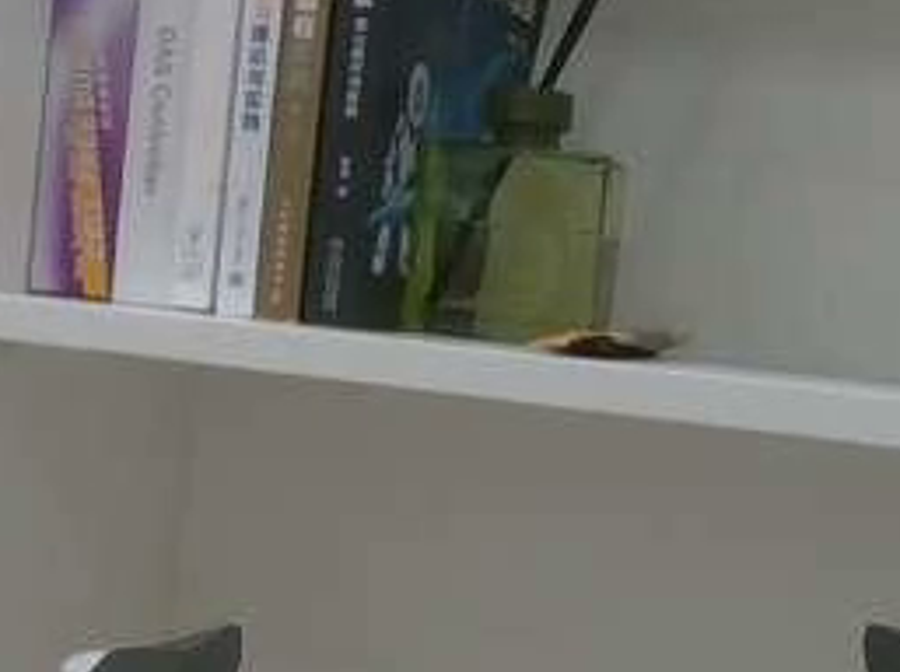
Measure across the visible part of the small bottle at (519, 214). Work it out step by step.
Actual size ≈ 9.3 cm
Opposite edges: (414, 203), (616, 225)
Size in pixels = √((616 − 414)² + (225 − 203)²) = 203 px
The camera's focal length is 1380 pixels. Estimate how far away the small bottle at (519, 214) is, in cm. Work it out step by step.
Depth = focal length × actual size / size in pixels = 1380 × 9.3 / 203 = 63.2 cm
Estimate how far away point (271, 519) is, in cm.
78.2
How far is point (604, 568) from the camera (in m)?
0.74
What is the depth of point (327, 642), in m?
0.77
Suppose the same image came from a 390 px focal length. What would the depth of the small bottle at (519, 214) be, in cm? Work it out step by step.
Depth = focal length × actual size / size in pixels = 390 × 9.3 / 203 = 17.9 cm
